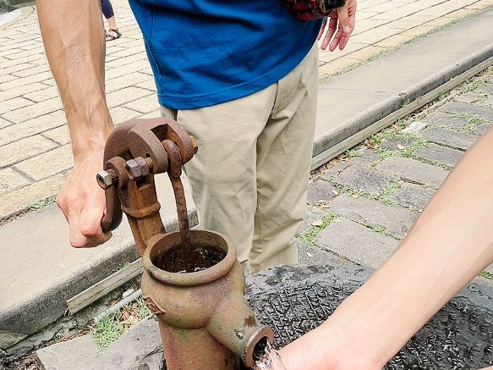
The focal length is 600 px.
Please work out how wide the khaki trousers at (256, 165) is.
34.3 centimeters
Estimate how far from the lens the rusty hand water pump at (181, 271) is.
81.9 centimeters
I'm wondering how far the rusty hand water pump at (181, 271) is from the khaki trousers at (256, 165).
63.7 centimeters
